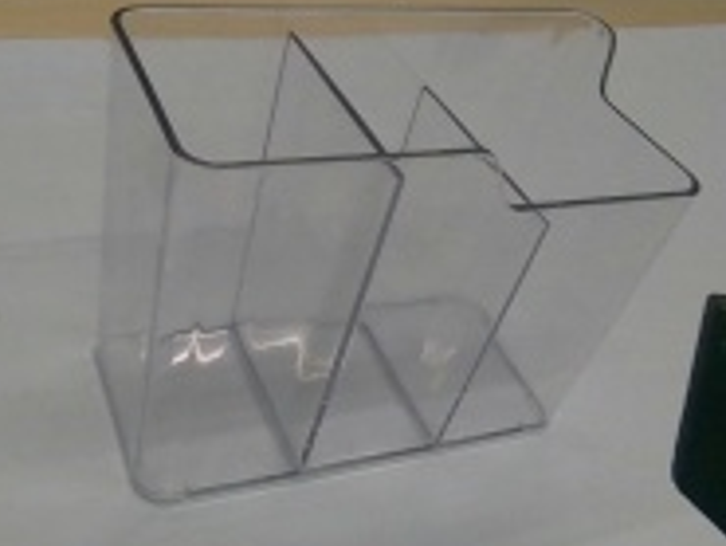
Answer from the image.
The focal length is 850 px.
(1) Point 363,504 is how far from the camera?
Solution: 22.4 cm
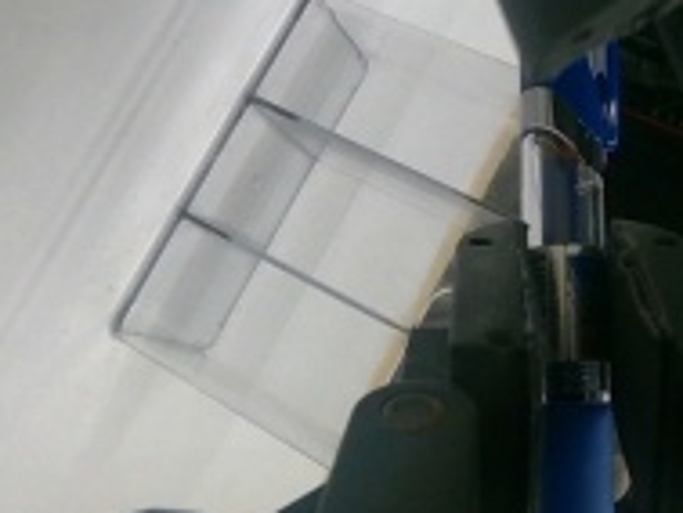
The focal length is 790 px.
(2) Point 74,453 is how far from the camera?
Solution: 26.8 cm
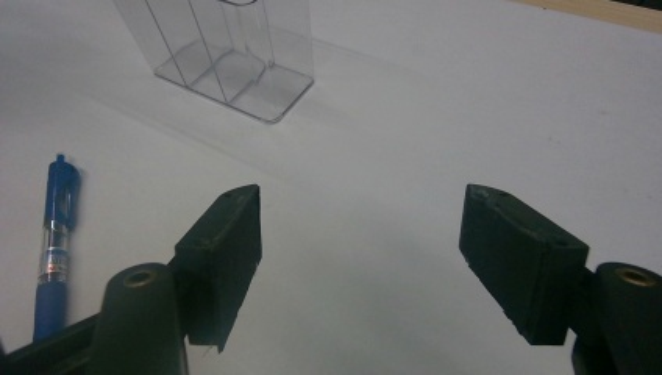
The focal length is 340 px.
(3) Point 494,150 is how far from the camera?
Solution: 22.5 cm
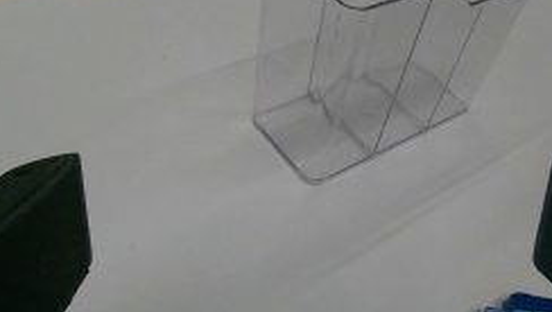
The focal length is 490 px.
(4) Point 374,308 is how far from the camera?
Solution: 20.9 cm
